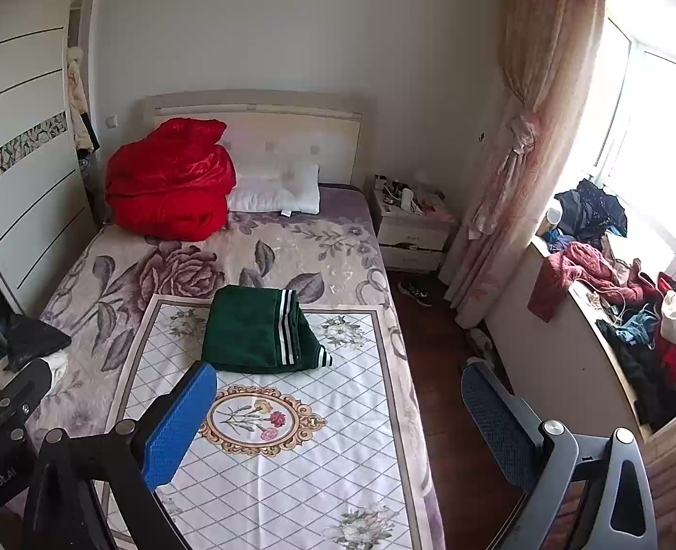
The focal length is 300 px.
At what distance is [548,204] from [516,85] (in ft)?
2.229

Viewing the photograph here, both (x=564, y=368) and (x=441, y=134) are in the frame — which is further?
(x=441, y=134)

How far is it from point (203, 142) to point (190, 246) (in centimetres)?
56.6

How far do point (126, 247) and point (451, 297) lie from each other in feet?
6.952

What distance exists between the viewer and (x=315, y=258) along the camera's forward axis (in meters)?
1.419

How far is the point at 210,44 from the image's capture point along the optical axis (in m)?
1.296

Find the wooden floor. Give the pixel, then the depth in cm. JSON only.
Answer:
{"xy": [441, 337], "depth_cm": 186.5}

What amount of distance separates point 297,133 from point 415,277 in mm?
1375

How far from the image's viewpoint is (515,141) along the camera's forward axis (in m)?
1.230

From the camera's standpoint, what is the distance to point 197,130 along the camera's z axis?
4.415ft

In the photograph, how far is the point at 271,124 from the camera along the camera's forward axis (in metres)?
1.650

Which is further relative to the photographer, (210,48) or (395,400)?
(210,48)

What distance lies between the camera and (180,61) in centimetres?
132.2

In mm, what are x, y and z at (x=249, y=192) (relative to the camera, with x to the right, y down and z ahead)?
(-518, -481, 1635)

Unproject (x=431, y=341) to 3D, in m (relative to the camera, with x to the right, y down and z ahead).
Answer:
(0.606, 0.430, 1.825)

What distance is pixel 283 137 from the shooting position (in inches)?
67.73

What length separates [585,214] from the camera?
4.677 feet

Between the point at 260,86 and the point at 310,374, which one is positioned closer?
the point at 310,374
